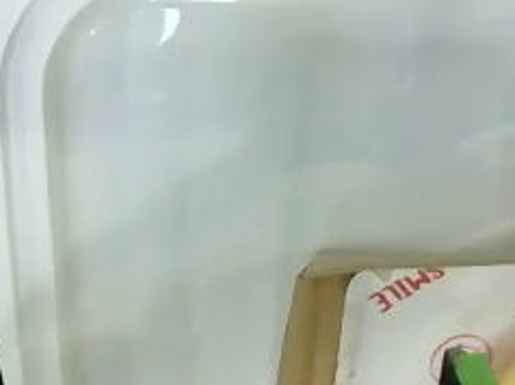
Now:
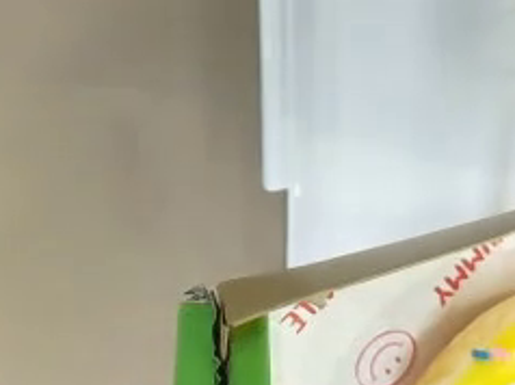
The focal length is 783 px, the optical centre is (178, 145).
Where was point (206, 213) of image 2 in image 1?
out of view
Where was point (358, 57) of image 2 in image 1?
[223, 308]
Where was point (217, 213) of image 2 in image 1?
out of view
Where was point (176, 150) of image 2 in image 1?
out of view
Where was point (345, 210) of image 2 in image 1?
out of view
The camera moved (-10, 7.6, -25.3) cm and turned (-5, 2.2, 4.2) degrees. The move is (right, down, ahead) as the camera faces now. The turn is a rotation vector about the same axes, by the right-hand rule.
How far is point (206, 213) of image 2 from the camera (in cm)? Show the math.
Match in image 1: out of view, so can't triangulate
Estimated depth ≈ 50.6 cm
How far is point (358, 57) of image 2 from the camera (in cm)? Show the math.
Match in image 1: (223, 308)
Lens distortion: small
With the camera's turn undone = (223, 308) rotated by (5, -2.2, -4.2) degrees = (202, 235)
Parallax in y = 235 − 57 = 178 px
Pixels from centre = 235 − 145 = 90 px
Depth = (focal length × move down − pixels from centre × move ahead) ÷ parallax = (783 × 7.6 − 90 × (-25.3)) ÷ 178 = (5950.8 − (-2277)) ÷ 178 = 8227.8 ÷ 178 = 46.2 cm
